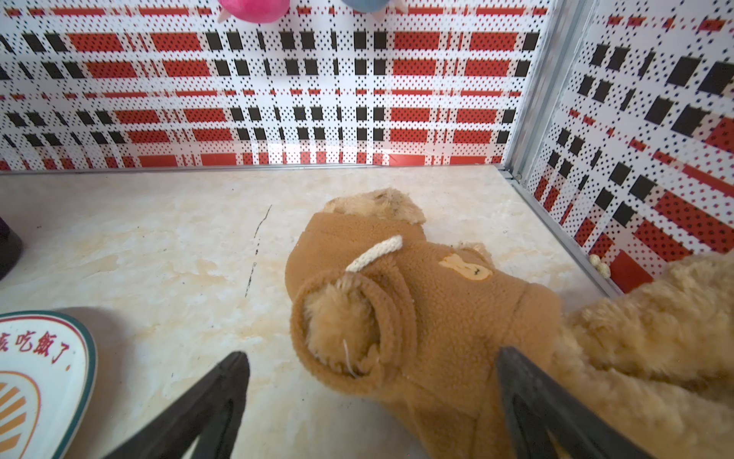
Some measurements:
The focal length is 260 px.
Q1. Depth-wise, which is further back, the surface at (454, 183) or the surface at (479, 207)?
A1. surface at (454, 183)

Q2. Report the depth value at the surface at (131, 235). I need it in centimeters. Number only.
A2. 32.5

Q3. What's the camera's distance to the surface at (306, 68) in centimeters? Number only.
A3. 40.9

Q4. Depth to the surface at (151, 317), please. I need it in centimeters. Number only.
A4. 23.6

